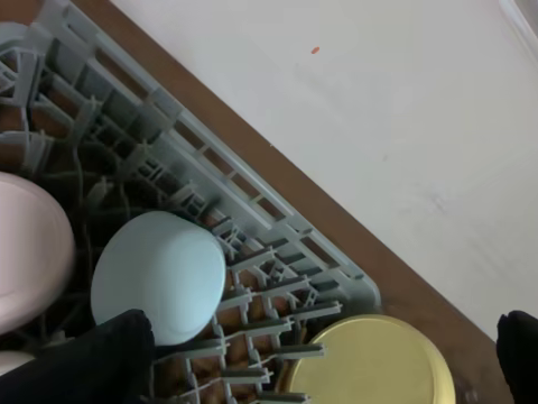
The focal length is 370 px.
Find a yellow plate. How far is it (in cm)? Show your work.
Position in the image: (382, 365)
Edges: (302, 359), (443, 359)
Size in the image = 443 - 302 = 141 px
Real size ≈ 15.5 cm
Depth = focal length * real size / size in the image = 370 * 15.5 / 141 = 40.7 cm
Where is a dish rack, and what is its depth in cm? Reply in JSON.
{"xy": [74, 124], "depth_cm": 34.8}
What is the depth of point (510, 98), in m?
0.43
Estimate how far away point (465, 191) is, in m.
0.55
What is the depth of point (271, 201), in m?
0.41
